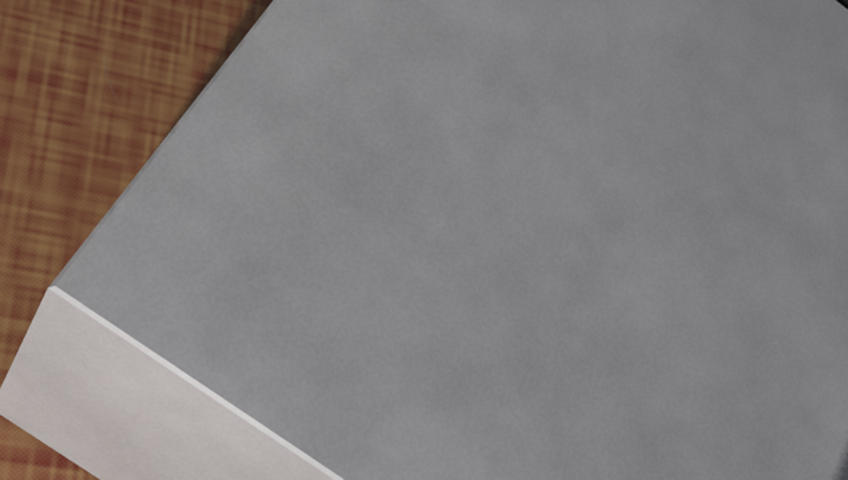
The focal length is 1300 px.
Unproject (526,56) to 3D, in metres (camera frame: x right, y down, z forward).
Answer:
(0.024, -0.043, 0.309)

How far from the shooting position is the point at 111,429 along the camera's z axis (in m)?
0.278

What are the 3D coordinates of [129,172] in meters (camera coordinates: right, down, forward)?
(-0.077, -0.018, 0.341)

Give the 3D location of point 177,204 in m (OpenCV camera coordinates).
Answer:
(-0.048, -0.007, 0.255)

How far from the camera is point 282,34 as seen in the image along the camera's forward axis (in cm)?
28.2

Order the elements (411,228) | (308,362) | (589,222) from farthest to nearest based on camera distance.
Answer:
(589,222), (411,228), (308,362)

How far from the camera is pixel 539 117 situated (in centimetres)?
30.3

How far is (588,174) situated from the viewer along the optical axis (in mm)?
302

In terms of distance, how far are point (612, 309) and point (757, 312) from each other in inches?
1.60

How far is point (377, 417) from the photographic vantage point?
25.5 centimetres

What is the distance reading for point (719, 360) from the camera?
0.296m

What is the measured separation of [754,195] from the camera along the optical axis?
0.322 metres

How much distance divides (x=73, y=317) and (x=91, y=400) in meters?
0.033

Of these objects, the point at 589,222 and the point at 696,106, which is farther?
the point at 696,106

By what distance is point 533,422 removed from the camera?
26.9 centimetres

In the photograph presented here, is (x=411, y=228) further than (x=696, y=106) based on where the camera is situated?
No

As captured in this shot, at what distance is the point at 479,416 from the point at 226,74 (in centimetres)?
8.8

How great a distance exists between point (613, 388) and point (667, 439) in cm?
1.6

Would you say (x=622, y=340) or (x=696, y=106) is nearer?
(x=622, y=340)

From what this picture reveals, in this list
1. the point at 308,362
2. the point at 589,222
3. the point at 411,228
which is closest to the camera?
the point at 308,362

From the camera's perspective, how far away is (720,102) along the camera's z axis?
13.00 inches

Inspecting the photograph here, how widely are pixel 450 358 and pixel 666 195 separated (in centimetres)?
7.6

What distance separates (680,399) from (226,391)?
0.103 metres
